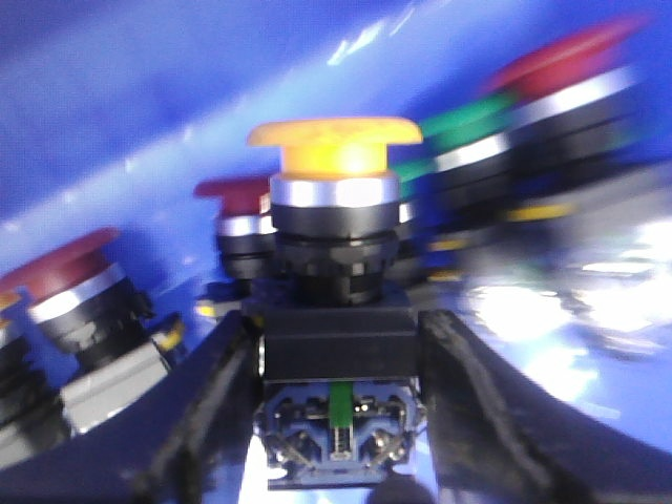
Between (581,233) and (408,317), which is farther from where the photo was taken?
(581,233)

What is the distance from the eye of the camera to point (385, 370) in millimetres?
103

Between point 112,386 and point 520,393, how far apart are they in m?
0.13

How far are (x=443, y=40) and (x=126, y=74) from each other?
11.5cm

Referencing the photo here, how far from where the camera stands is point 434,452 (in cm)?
10.3

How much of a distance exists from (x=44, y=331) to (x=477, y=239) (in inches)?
5.41

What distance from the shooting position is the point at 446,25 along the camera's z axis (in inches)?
7.63

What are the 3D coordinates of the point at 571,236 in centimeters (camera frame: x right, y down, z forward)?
(6.4, 0.2, 14.0)

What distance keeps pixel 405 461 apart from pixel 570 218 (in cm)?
7.8

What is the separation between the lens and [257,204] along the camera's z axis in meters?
0.16

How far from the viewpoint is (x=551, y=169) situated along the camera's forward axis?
14.7 cm

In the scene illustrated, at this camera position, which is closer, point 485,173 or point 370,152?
point 370,152

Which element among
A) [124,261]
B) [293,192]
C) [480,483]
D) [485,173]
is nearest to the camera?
[480,483]

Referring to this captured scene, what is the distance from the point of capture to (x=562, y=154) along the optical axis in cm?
14.4

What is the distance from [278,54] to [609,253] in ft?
0.42

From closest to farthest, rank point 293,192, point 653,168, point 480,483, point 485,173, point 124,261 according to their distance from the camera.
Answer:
point 480,483 < point 293,192 < point 653,168 < point 485,173 < point 124,261

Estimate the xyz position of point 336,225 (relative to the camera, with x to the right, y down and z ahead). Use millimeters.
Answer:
(0, -1, 101)

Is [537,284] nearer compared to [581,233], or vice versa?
[581,233]

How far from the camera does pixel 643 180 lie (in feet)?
0.46

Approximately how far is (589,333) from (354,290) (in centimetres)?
12.5

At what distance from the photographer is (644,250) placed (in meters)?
0.14

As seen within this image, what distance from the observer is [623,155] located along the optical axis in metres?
0.14

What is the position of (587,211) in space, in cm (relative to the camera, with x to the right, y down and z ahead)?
(6.7, -0.5, 13.8)
